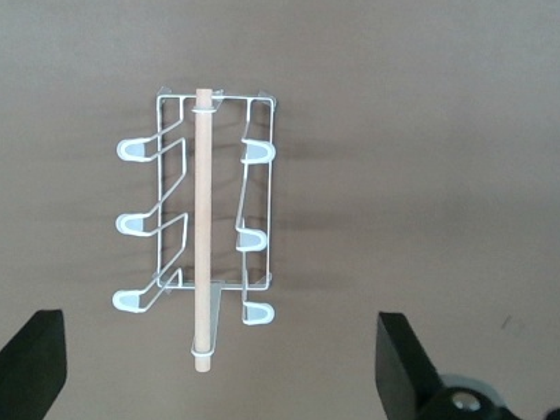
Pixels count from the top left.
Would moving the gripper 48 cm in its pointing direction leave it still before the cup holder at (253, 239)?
no
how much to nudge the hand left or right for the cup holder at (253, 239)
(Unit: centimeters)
right: 0.9 cm
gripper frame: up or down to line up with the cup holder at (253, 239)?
down
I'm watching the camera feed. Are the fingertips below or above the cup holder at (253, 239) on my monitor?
below
